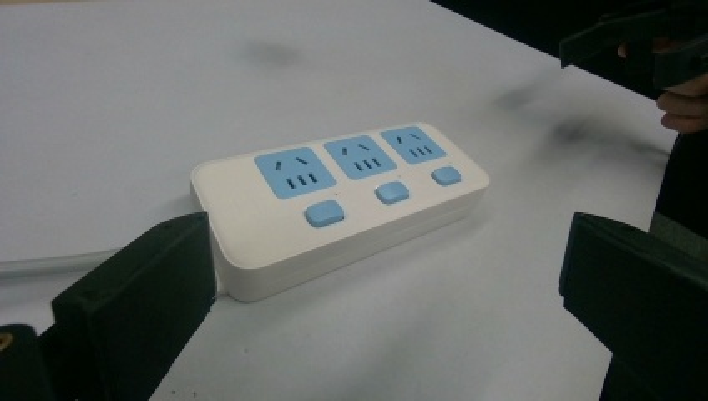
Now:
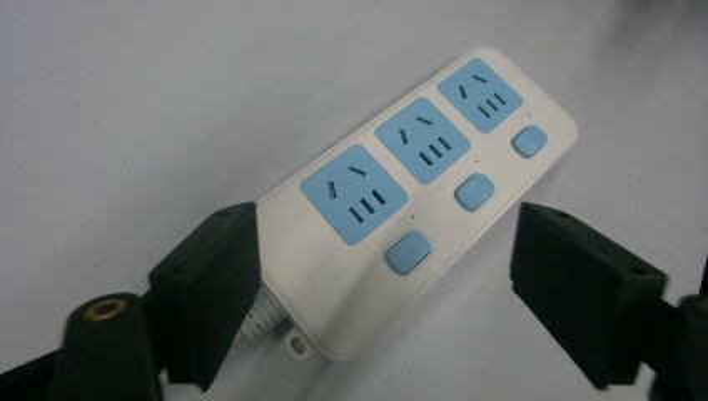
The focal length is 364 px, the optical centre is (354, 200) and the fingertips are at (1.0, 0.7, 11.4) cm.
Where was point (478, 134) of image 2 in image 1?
[404, 163]
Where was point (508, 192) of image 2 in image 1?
[421, 201]
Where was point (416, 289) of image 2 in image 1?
[324, 239]
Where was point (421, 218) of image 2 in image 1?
[343, 197]
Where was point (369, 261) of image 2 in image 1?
[290, 211]
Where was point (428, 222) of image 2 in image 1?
[347, 201]
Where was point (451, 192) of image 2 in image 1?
[373, 189]
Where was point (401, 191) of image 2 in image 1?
[332, 179]
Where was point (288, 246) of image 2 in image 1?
[228, 187]
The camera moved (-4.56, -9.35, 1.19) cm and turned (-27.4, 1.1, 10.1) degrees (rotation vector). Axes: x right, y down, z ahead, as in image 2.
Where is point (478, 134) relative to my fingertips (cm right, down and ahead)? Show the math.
Same point in image 1: (404, 163)
Lens distortion: small
Without the rotation = (404, 163) rotated by (27.4, -1.1, -10.1) degrees = (380, -47)
Shift in y = -47 - 134 = -181 px
Pixels from centre = -47 - 200 = -247 px
Depth = (focal length * move down - pixels from centre * move ahead) / shift = (364 * (-9.35) - (-247) * 1.19) / (-181) = (-3403.4 - (-293.93)) / (-181) = -3109.47 / (-181) = 17.2 cm
Right of the camera = (x - centre x) * depth / focal length = (478 - 354) * 17.2 / 364 = 5.9 cm
Down from the camera = (y - centre y) * depth / focal length = (134 - 200) * 17.2 / 364 = -3.1 cm
From the fingertips = (right, down, depth) - fingertips = (5.9, -3.1, 17.2) - (1.0, 0.7, 11.4) = (4.9, -3.8, 5.8) cm
Is that point where the fingertips would close? no
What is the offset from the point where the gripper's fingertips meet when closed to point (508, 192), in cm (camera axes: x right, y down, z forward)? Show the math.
Same point in image 1: (421, 201)
Lens distortion: small
Without the rotation = (421, 201) rotated by (27.4, -1.1, -10.1) degrees = (404, 0)
Shift in y = 0 - 192 = -192 px
Pixels from centre = 0 - 200 = -200 px
Depth = (focal length * move down - pixels from centre * move ahead) / shift = (364 * (-9.35) - (-200) * 1.19) / (-192) = (-3403.4 - (-238)) / (-192) = -3165.4 / (-192) = 16.5 cm
Right of the camera = (x - centre x) * depth / focal length = (508 - 354) * 16.5 / 364 = 7.0 cm
Down from the camera = (y - centre y) * depth / focal length = (192 - 200) * 16.5 / 364 = -0.4 cm
From the fingertips = (right, down, depth) - fingertips = (7.0, -0.4, 16.5) - (1.0, 0.7, 11.4) = (6.0, -1.1, 5.1) cm
Is that point where the fingertips would close? no
